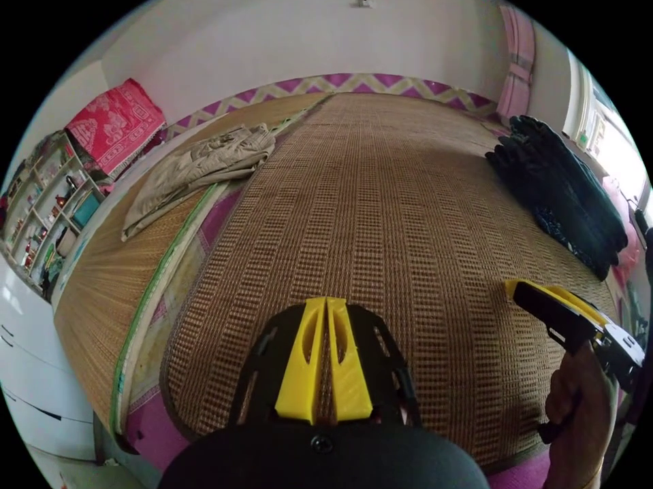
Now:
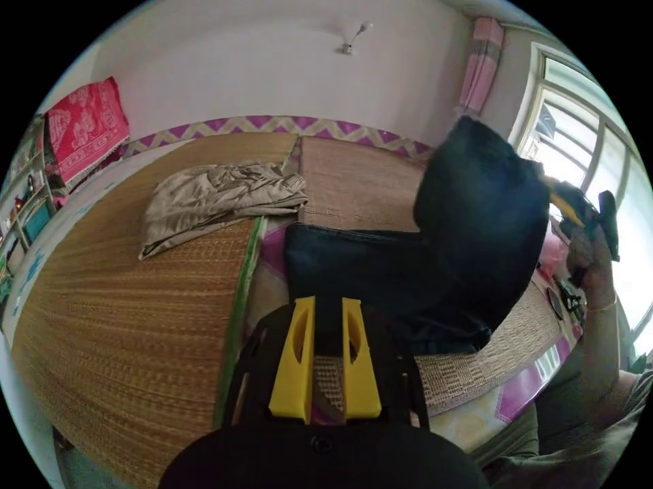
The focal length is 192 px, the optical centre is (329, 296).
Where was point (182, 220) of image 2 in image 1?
[146, 203]
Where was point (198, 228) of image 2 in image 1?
[162, 208]
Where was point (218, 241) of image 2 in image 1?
[172, 217]
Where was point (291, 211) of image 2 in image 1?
[249, 170]
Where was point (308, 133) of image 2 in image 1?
[345, 90]
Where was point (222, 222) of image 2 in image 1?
[180, 198]
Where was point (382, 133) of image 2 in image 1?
[430, 84]
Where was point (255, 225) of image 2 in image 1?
[204, 194]
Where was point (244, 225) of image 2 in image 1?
[197, 196]
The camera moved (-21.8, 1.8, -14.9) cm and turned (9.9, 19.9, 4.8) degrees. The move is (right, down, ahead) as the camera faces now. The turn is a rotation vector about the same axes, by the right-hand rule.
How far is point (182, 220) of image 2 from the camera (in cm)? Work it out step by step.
In image 1: (146, 203)
Lens distortion: too large to triangulate
Estimated depth ≈ 29.9 cm
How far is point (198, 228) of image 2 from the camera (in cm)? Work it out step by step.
In image 1: (162, 208)
Lens distortion: too large to triangulate
Estimated depth ≈ 33.7 cm
